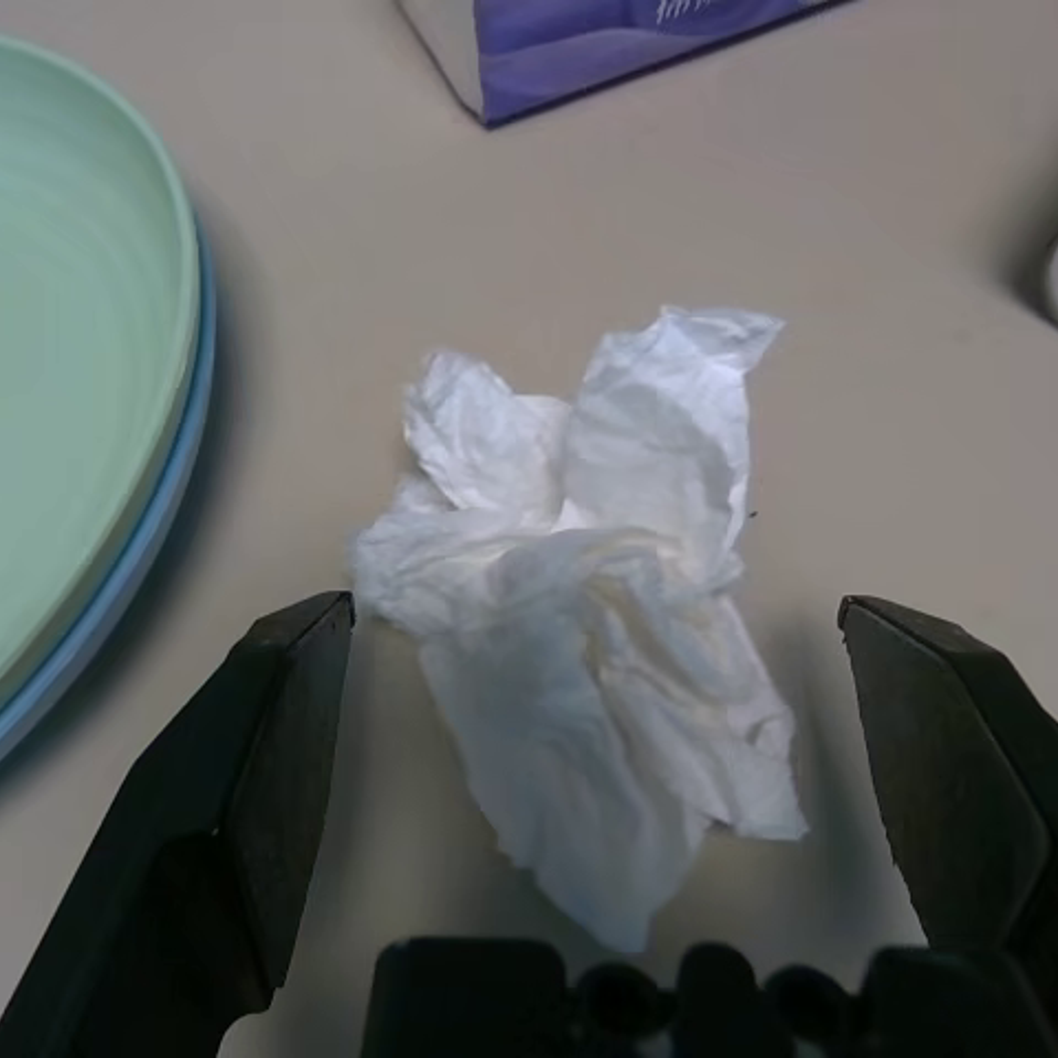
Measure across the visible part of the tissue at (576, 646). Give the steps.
True size: about 7.7 cm
Edges: (565, 405), (591, 931)
Size in pixels = sqrt((591 - 565)^2 + (931 - 405)^2) = 527 px
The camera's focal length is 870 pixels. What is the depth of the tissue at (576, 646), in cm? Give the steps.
Distance from the camera = focal length * true size / size in pixels = 870 * 7.7 / 527 = 12.7 cm
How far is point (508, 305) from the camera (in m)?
0.174
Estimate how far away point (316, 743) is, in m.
0.101
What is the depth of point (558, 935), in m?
0.121
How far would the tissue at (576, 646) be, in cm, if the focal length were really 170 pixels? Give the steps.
Distance from the camera = focal length * true size / size in pixels = 170 * 7.7 / 527 = 2.5 cm
